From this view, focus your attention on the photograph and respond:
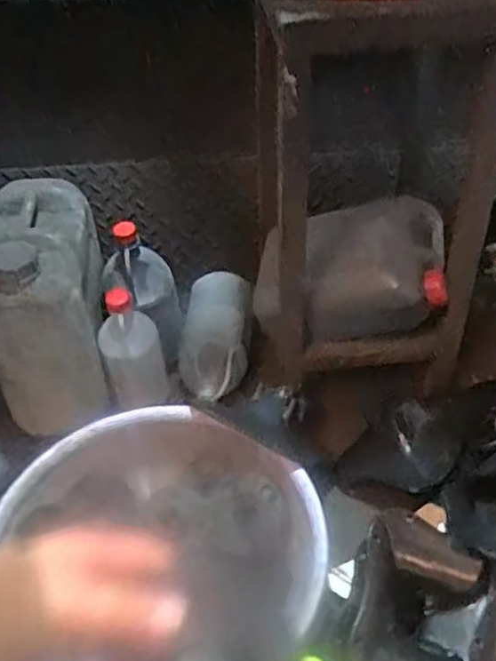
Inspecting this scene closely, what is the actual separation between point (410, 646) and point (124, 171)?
771mm

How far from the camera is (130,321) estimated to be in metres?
0.937

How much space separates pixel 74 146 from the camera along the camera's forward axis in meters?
1.027

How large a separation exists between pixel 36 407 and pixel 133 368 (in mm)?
144

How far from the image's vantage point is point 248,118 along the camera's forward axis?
39.43 inches

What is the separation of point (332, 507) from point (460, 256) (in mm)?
369

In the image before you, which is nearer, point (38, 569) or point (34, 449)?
point (38, 569)

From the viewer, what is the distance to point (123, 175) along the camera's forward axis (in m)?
1.093

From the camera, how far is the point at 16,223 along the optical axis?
903 millimetres

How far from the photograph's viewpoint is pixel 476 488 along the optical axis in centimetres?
84.9

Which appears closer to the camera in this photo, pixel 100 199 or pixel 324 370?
pixel 324 370

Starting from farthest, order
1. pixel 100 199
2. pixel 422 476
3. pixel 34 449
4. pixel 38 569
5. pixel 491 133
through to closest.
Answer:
pixel 100 199 → pixel 34 449 → pixel 422 476 → pixel 491 133 → pixel 38 569

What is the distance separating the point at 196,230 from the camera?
1213 mm

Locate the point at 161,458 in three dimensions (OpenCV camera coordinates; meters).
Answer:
(-0.116, 0.172, 0.941)

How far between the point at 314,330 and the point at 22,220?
16.02 inches

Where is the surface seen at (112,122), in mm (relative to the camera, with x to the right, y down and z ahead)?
(-191, -293, 961)

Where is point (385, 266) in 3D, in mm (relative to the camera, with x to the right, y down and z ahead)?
(178, -83, 889)

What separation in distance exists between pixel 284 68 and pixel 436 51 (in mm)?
327

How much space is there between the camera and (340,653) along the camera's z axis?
705 mm

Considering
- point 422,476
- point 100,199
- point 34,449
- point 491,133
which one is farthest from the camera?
point 100,199

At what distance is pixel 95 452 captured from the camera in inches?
36.56

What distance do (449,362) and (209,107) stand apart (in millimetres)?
504
